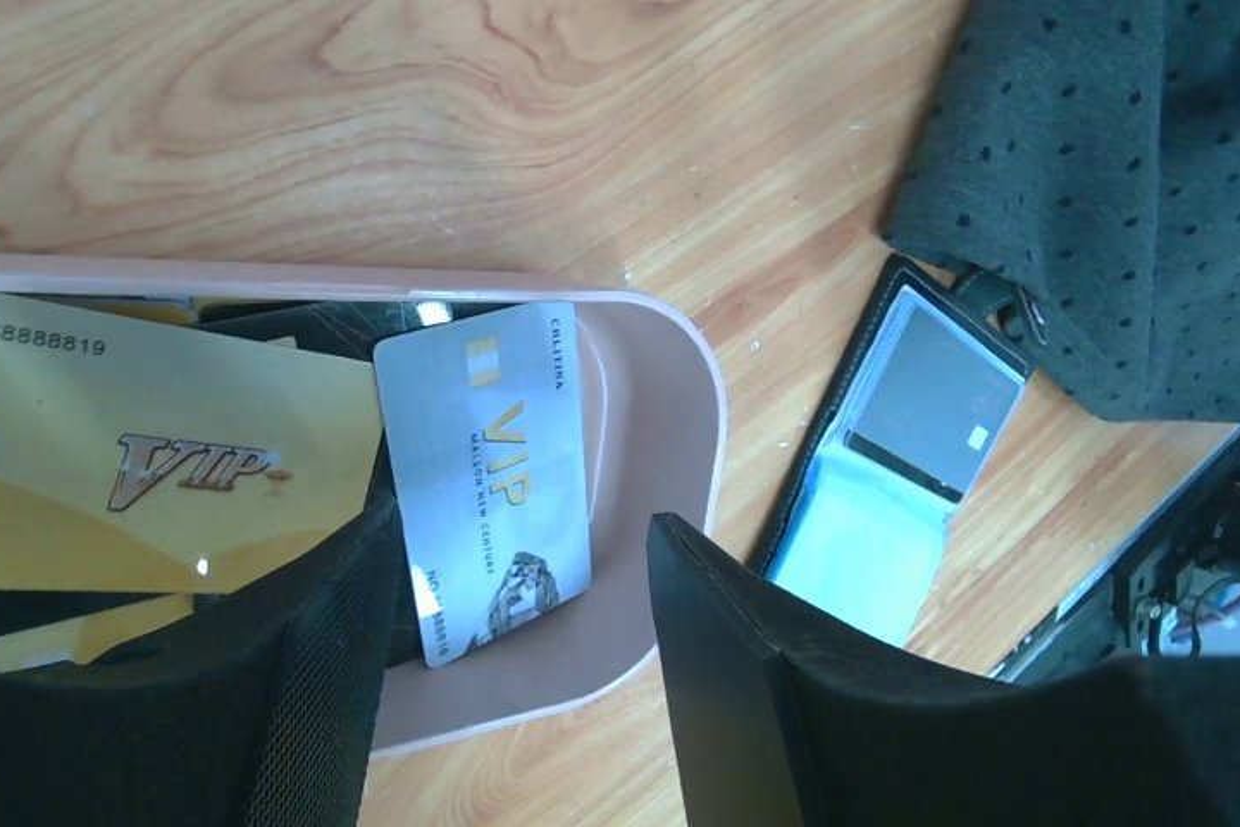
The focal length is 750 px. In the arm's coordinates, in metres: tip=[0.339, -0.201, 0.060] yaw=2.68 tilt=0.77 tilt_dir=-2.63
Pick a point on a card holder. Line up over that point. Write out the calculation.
Card holder: pixel (923, 395)
Where the gripper would land: (464, 469)
Gap right in the picture ≈ 0.188 m
Gap up in the picture ≈ -0.003 m
Picture right, in the arm's axes = (cos(yaw), sin(yaw)) = (cos(2.68), sin(2.68)) = (-0.895, 0.445)
Picture up, in the arm's axes = (-sin(yaw), cos(yaw)) = (-0.445, -0.895)
Move = gap right · picture right + gap up · picture up = 0.188 · (-0.895, 0.445) + (-0.003) · (-0.445, -0.895) = (-0.167, 0.086) m
Target = tip + move = (0.339, -0.201) + (-0.167, 0.086) = (0.172, -0.115) m
Length of the move = √((-0.167)² + 0.086²) = 0.188 m
Lined up before the move (within 0.02 m)? 0.188 ≥ 0.02, so no
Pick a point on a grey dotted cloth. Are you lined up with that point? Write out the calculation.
Grey dotted cloth: pixel (1075, 185)
Where the gripper would land: (464, 469)
Gap right in the picture ≈ 0.226 m
Gap up in the picture ≈ 0.072 m
Picture right, in the arm's axes = (cos(yaw), sin(yaw)) = (cos(2.68), sin(2.68)) = (-0.895, 0.445)
Picture up, in the arm's axes = (-sin(yaw), cos(yaw)) = (-0.445, -0.895)
Move = gap right · picture right + gap up · picture up = 0.226 · (-0.895, 0.445) + 0.072 · (-0.445, -0.895) = (-0.234, 0.036) m
Target = tip + move = (0.339, -0.201) + (-0.234, 0.036) = (0.105, -0.165) m
Length of the move = √((-0.234)² + 0.036²) = 0.237 m
Lined up (within 0.02 m)? 0.237 ≥ 0.02, so no
